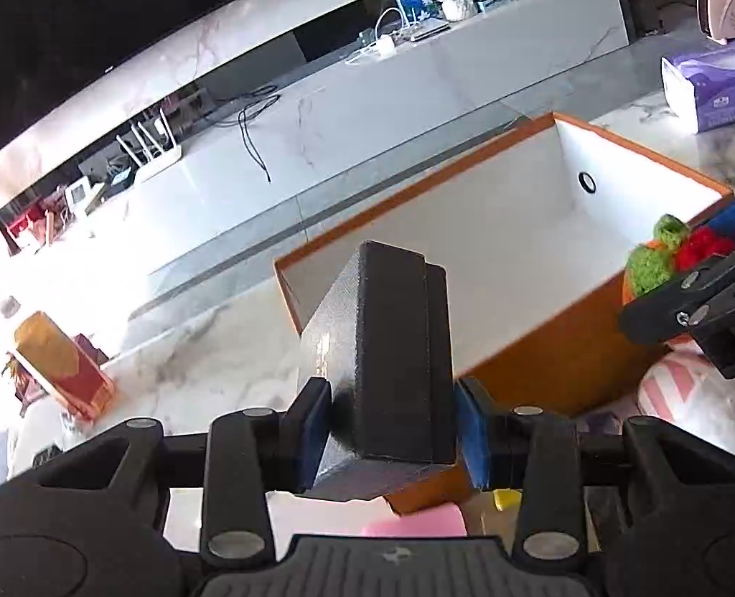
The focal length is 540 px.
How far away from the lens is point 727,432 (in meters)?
0.21

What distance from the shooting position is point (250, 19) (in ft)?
4.95

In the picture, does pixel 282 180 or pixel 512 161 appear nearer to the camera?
pixel 512 161

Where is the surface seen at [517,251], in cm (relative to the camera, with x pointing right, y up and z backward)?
(13.1, 4.1, -45.6)

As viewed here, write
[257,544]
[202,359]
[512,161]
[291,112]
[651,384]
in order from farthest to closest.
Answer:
[291,112], [202,359], [512,161], [651,384], [257,544]

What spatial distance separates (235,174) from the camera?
156.7cm

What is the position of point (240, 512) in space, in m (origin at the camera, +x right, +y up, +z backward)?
(-0.018, -0.031, -0.071)

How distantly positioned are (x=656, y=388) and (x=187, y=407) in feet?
1.34

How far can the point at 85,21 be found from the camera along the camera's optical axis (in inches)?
52.06

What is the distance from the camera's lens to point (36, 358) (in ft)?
1.58

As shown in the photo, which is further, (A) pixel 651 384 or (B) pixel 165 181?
(B) pixel 165 181

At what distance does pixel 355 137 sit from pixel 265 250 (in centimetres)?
44.3

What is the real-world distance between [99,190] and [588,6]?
5.682ft

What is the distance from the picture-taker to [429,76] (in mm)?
1520

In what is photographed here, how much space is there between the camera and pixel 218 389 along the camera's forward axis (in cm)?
49.4

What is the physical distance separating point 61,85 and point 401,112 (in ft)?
3.63

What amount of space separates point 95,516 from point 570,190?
456mm

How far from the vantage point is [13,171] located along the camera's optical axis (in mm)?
1582

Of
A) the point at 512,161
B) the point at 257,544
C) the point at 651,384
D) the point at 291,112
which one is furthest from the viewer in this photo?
the point at 291,112

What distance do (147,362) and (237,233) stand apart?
109.4cm

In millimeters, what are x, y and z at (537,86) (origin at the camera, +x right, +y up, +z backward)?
(549, 683, -1574)

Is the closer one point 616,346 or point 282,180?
point 616,346

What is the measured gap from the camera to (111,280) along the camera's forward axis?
1.66 metres
